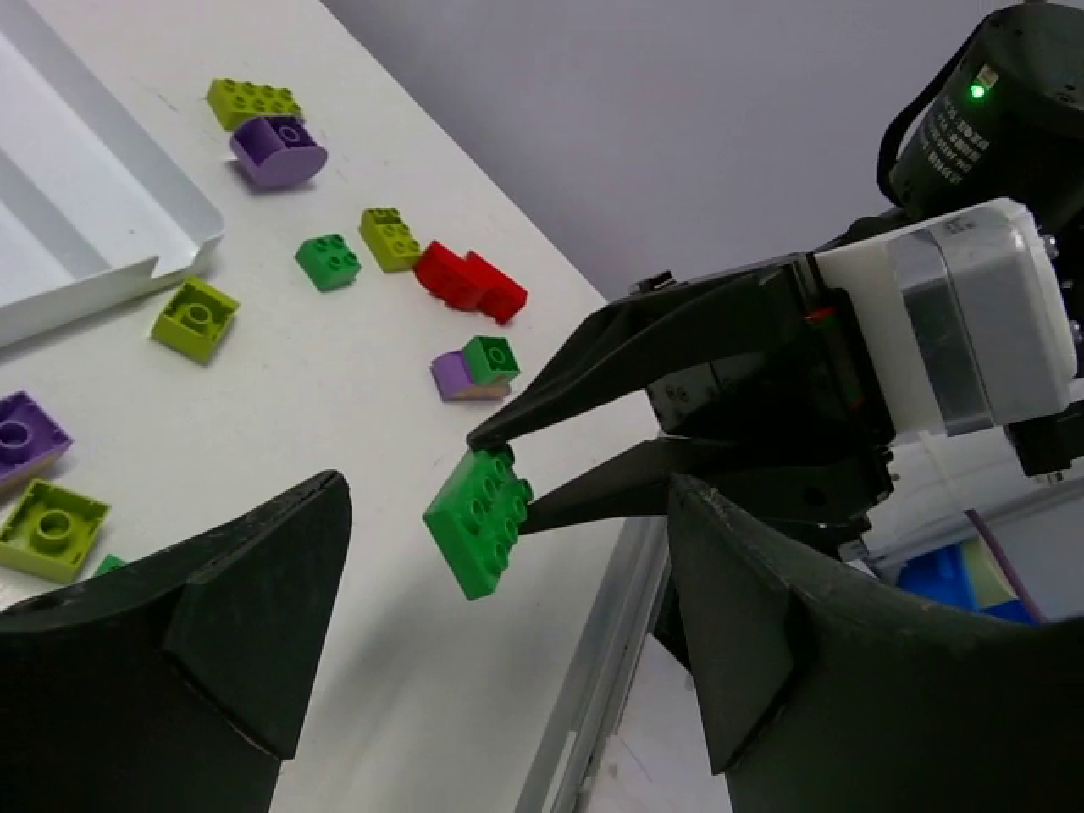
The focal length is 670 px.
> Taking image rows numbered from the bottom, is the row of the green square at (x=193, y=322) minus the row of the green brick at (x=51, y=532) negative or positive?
positive
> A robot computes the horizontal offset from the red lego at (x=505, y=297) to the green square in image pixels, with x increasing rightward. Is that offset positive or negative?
negative
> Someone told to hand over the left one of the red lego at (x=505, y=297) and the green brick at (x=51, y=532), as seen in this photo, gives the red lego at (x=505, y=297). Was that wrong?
yes
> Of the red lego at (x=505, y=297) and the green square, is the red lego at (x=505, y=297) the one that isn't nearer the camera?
yes
